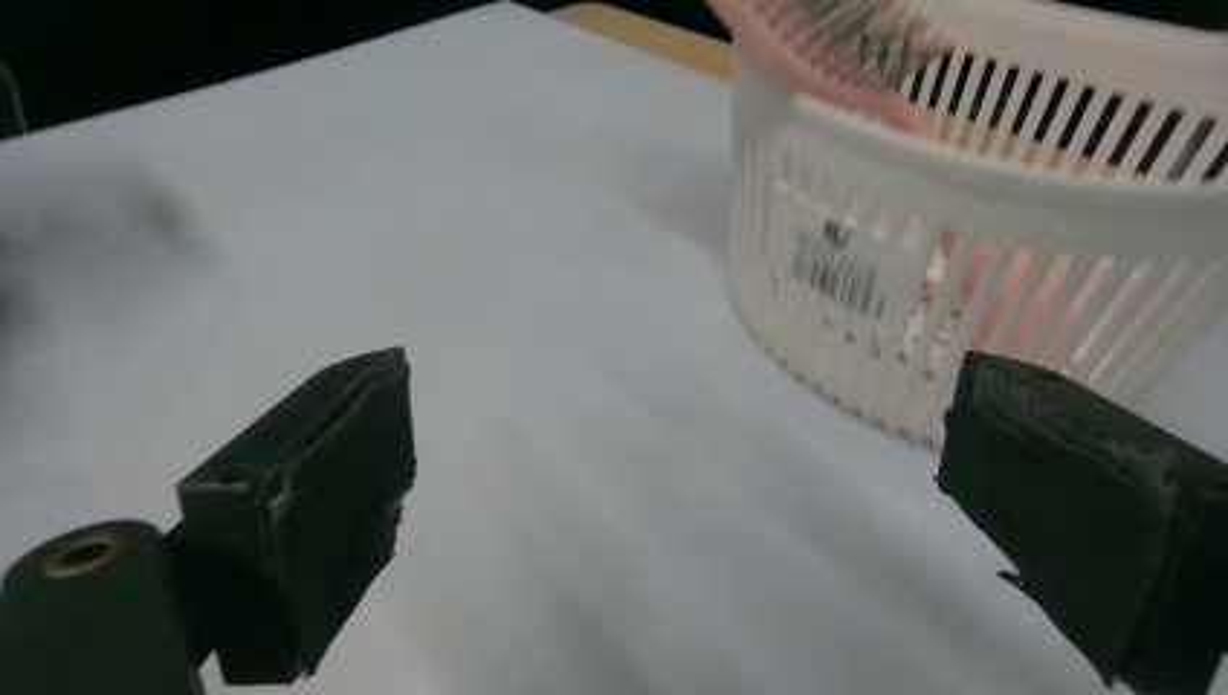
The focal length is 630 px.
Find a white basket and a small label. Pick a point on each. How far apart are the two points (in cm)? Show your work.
White basket: at (1020, 238), depth ~ 14.1 cm
Small label: at (864, 273), depth ~ 17.1 cm
Gap in the image plane ~ 2.4 cm
Depth gap = 17.1 - 14.1 = 3.0 cm
Total distance = sqrt(gap in the image plane**2 + depth gap**2) = sqrt(2.4**2 + 3.0**2) = 3.8 cm
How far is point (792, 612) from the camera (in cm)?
16.8
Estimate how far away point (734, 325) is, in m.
0.25
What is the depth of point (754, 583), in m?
0.17
